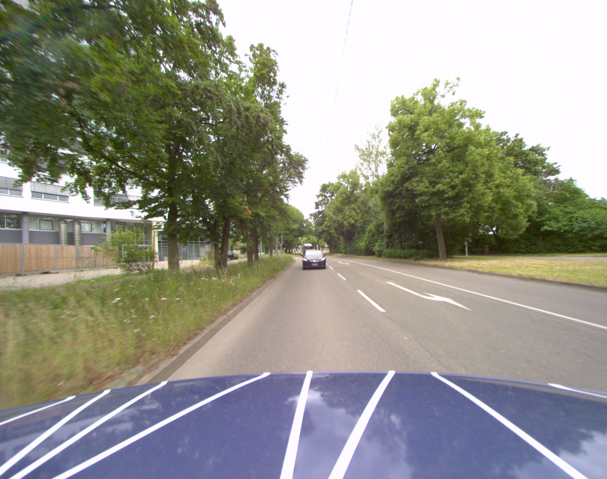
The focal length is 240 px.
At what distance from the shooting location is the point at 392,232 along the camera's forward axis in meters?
25.5

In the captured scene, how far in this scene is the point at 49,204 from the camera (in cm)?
3002

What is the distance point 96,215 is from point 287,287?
117 feet

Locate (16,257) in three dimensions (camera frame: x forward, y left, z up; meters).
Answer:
(16.55, 18.89, -1.24)

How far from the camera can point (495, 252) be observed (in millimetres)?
28177

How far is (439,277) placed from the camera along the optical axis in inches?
475

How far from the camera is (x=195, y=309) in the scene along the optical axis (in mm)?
5436

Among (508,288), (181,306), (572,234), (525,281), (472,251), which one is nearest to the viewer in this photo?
(181,306)

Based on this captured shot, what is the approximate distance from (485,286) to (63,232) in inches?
1697

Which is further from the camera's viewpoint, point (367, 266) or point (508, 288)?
point (367, 266)

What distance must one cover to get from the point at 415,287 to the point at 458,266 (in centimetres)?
716

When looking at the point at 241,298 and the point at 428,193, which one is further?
the point at 428,193

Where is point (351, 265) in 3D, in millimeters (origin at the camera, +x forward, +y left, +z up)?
(22795, -4663, -2488)

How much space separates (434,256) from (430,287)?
12.4 m

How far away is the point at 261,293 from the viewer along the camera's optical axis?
29.8ft

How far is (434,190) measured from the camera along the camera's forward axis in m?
15.8

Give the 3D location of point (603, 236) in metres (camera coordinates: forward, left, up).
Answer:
(18.01, -23.15, 0.19)

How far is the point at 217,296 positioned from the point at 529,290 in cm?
1056

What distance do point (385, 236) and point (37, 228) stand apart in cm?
4178

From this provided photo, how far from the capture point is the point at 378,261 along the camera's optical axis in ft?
87.1

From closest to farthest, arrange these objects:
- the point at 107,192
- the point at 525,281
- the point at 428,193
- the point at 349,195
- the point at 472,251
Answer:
the point at 525,281
the point at 107,192
the point at 428,193
the point at 472,251
the point at 349,195

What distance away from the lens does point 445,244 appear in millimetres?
20317

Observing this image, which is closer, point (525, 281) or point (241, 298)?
point (241, 298)
